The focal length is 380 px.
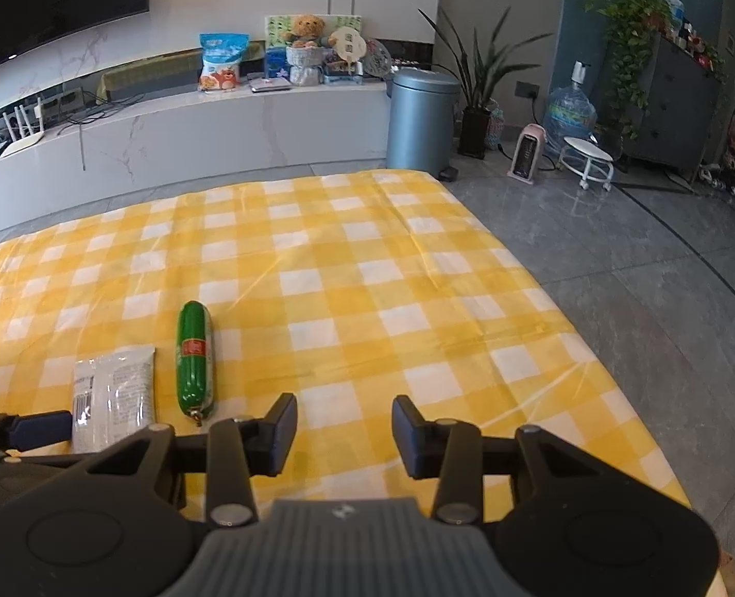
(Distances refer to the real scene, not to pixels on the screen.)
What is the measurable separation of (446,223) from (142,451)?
13.25 inches

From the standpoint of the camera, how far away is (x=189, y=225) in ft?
1.110

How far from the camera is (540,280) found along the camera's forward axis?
983 millimetres

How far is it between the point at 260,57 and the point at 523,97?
1342 millimetres

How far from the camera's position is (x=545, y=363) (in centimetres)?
24.4

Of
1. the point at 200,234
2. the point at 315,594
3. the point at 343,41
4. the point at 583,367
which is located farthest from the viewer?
the point at 343,41

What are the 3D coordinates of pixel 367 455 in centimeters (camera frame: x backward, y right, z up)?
(-19.0, 0.1, -8.1)

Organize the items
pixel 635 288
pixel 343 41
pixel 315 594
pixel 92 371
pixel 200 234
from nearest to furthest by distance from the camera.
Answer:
pixel 315 594
pixel 92 371
pixel 200 234
pixel 635 288
pixel 343 41

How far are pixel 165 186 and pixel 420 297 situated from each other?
51.13 inches

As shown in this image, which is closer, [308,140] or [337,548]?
[337,548]

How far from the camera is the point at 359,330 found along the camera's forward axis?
255 mm

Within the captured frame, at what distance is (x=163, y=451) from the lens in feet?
0.235

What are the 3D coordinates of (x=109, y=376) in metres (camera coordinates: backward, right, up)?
(-0.197, -0.158, -0.048)

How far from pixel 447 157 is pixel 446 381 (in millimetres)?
1281

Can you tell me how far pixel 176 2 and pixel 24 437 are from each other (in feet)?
5.099

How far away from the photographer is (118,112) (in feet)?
3.622

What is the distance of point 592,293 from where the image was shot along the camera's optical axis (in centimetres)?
96.3

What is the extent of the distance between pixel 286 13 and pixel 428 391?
1546 millimetres

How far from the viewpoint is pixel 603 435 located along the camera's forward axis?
20.1 centimetres

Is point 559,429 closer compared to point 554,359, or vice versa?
point 559,429

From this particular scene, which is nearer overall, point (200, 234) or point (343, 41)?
point (200, 234)

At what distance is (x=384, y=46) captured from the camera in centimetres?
139.5

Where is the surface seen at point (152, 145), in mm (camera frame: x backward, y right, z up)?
(-1137, -748, 552)
